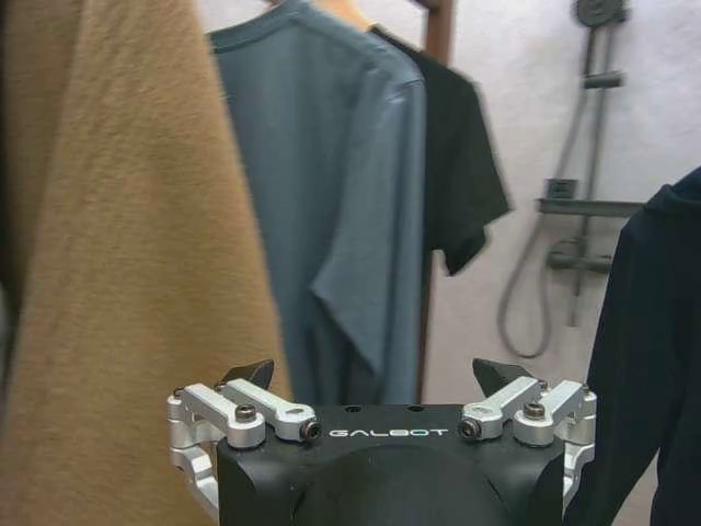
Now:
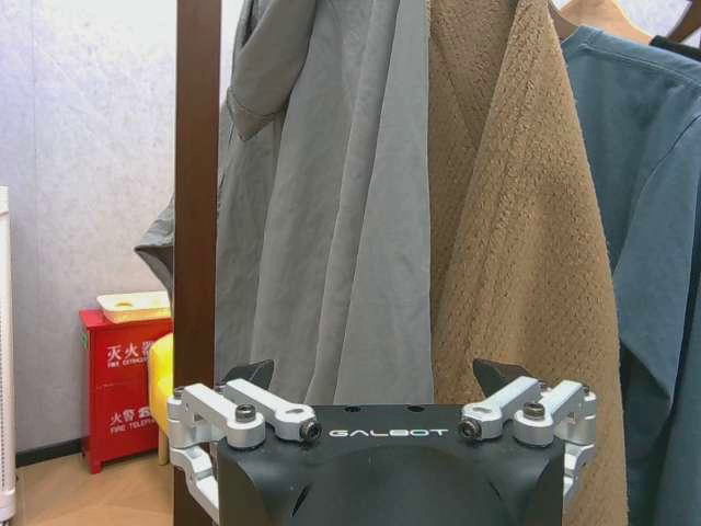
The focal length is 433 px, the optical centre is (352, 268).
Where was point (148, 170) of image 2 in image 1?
out of view
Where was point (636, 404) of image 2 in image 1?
[354, 384]
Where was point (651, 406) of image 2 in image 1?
[365, 384]
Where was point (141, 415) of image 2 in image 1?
out of view
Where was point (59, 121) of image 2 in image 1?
out of view
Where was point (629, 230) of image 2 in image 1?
[340, 210]
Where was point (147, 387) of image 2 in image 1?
out of view
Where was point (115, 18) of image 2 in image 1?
out of view
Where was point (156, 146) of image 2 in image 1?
out of view
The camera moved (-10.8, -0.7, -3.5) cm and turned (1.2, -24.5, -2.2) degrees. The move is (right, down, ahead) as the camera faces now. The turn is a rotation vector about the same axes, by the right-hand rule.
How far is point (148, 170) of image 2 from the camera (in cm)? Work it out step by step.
Match in image 1: out of view, so can't triangulate
Depth by eye ≈ 146.6 cm
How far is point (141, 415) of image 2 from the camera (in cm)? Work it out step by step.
Match in image 1: out of view, so can't triangulate
Depth by eye ≈ 144.8 cm
